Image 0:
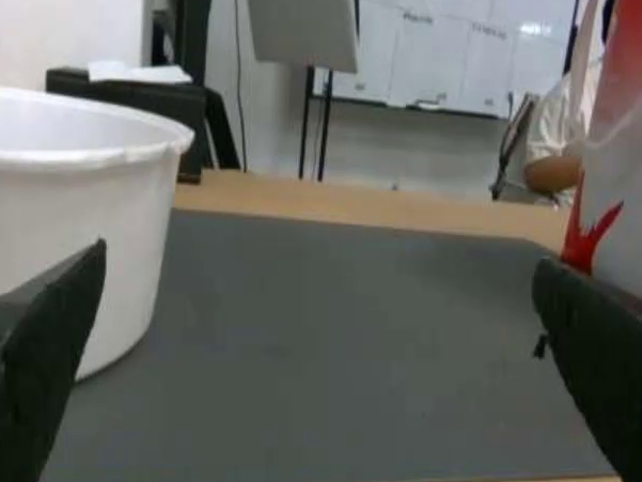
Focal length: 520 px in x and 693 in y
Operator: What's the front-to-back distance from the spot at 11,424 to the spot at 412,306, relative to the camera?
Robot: 348 mm
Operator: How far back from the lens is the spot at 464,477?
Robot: 257 mm
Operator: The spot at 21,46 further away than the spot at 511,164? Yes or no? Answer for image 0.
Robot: No
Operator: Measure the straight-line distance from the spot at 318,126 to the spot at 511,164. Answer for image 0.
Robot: 1124 mm
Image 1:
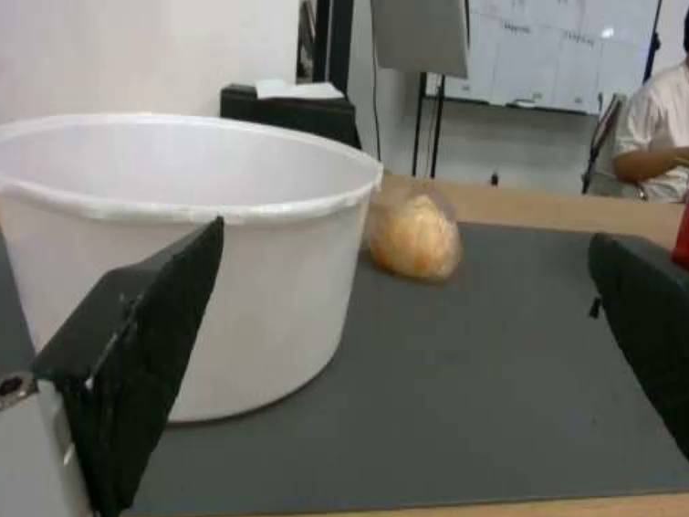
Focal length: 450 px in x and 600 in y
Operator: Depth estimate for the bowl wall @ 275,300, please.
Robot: 220 mm
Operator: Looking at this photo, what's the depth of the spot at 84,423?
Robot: 73 mm
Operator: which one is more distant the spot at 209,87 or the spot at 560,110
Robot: The spot at 560,110
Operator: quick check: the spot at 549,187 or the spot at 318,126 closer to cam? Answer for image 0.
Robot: The spot at 549,187
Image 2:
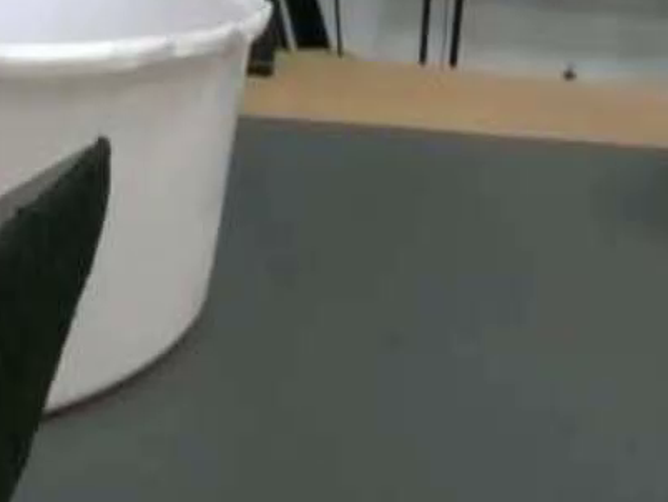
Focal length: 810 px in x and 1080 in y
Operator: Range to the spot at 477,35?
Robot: 3042 mm
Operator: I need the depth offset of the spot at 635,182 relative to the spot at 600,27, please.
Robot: -2559 mm
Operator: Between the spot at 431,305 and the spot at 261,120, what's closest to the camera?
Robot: The spot at 431,305
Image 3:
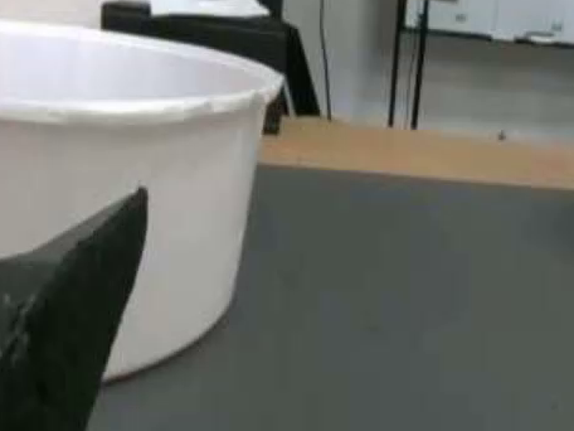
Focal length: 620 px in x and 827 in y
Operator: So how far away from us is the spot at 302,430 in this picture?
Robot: 255 mm
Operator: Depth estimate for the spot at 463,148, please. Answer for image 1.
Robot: 3022 mm
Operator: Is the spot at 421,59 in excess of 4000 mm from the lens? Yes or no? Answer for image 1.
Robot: No
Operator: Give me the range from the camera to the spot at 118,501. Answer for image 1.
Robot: 82 mm
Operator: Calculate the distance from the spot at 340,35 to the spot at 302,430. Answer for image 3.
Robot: 2792 mm
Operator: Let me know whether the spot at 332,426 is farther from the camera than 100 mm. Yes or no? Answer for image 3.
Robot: Yes
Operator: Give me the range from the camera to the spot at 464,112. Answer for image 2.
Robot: 663 mm
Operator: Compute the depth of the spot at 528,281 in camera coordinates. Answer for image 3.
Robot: 399 mm
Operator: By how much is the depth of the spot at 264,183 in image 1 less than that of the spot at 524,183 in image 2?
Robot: 134 mm
